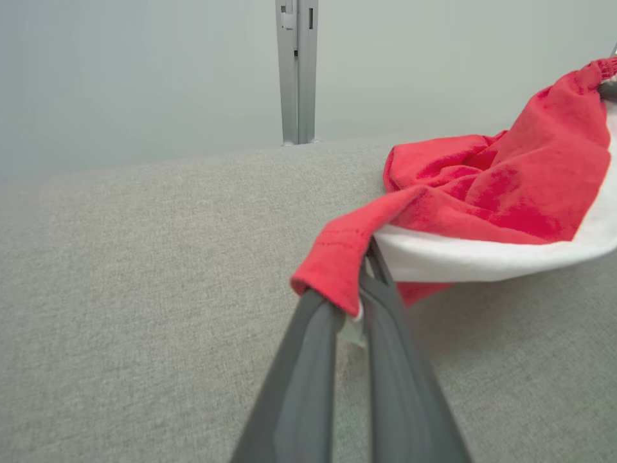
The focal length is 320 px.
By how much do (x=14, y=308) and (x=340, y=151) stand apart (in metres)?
0.330

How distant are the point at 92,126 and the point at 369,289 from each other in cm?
68.9

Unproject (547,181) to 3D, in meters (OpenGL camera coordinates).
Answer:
(0.119, 0.025, -0.144)

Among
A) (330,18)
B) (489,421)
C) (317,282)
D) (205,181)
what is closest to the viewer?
(317,282)

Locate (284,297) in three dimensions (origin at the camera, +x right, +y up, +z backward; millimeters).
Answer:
(-15, -43, -211)

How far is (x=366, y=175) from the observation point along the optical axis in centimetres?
33.4

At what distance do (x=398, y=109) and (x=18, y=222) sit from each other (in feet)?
2.387

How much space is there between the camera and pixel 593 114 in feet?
0.543

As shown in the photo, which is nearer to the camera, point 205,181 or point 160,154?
point 205,181

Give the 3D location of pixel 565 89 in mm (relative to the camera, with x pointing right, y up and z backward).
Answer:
(163, 91, -179)

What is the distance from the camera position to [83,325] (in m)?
0.198

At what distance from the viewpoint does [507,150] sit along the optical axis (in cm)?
19.3

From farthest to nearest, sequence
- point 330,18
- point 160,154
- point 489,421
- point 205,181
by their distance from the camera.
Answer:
1. point 160,154
2. point 330,18
3. point 205,181
4. point 489,421

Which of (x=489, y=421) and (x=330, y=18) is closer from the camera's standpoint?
(x=489, y=421)

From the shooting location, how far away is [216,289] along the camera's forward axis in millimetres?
216

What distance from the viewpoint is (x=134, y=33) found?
1.714ft

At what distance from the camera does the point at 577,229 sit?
12.6cm

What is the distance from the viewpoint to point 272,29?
1.883 feet

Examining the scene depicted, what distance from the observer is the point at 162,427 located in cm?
15.7

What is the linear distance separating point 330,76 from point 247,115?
194 mm

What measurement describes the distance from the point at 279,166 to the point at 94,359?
0.799 feet

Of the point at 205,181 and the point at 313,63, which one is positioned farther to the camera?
the point at 313,63

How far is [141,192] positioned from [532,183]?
0.318 metres
